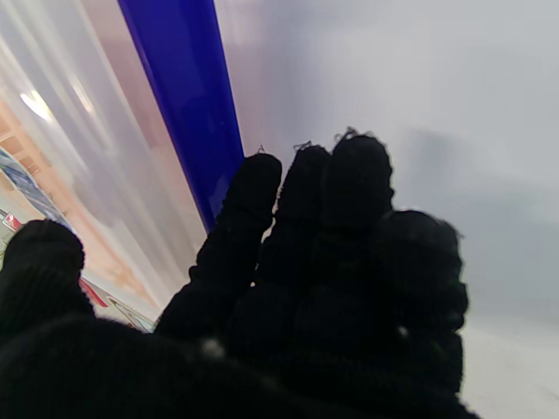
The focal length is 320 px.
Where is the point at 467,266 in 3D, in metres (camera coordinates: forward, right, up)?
(0.149, 0.081, -0.025)

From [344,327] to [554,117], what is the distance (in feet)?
0.286

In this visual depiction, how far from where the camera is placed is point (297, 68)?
0.119 metres

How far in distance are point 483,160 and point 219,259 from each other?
9.4cm

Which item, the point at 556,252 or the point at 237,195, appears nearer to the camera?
the point at 237,195

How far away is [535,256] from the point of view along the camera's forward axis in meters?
0.131

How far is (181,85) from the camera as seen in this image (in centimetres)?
9.8

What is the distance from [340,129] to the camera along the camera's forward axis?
0.423ft

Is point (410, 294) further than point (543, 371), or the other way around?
point (543, 371)

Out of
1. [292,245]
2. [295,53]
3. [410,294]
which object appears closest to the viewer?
[410,294]

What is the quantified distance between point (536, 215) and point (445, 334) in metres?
0.081

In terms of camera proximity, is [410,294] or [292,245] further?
[292,245]

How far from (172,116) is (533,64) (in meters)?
0.104

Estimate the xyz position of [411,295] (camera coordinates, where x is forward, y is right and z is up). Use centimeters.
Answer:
(6.5, 2.5, -1.7)

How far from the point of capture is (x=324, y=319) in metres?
0.069

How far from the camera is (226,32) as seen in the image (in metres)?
0.120

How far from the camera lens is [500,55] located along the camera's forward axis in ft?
0.304

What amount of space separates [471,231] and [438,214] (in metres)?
0.014

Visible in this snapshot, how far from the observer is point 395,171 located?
131 mm

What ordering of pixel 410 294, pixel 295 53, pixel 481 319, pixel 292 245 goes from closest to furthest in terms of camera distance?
pixel 410 294
pixel 292 245
pixel 295 53
pixel 481 319

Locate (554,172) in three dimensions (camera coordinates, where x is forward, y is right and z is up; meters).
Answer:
(0.108, 0.085, 0.011)

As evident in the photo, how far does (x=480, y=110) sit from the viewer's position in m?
0.104

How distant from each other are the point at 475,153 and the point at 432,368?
0.259ft
